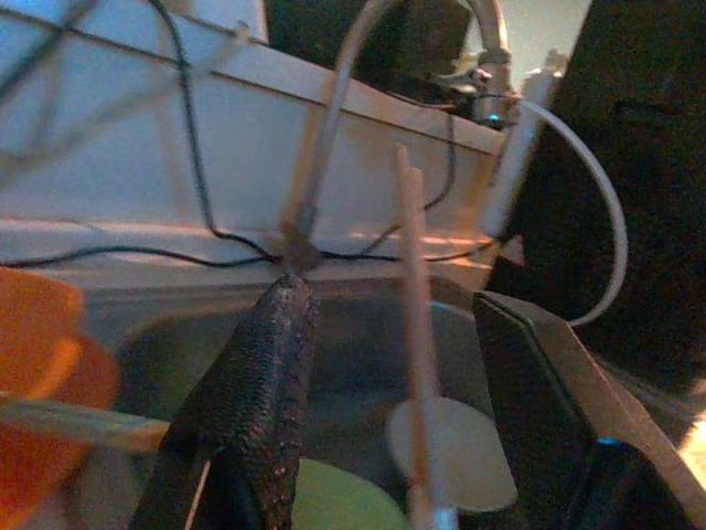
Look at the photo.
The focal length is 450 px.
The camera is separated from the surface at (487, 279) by 26.7 inches.
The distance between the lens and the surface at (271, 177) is 20.4 inches.
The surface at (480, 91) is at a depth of 14.4 inches.
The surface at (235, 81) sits 17.1 inches from the camera.
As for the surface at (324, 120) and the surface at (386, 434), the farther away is the surface at (386, 434).
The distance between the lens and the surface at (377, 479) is 20.1 inches.
